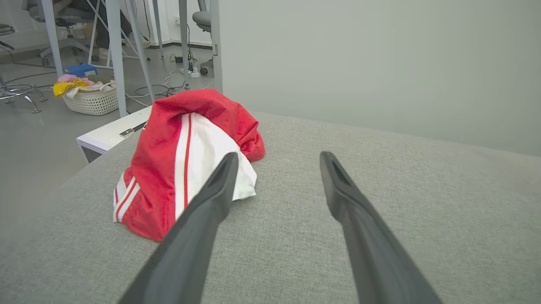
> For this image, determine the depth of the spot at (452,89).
approximately 569 mm
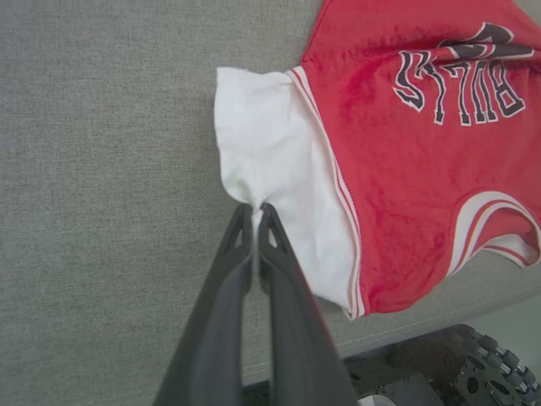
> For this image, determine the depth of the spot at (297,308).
approximately 66 mm
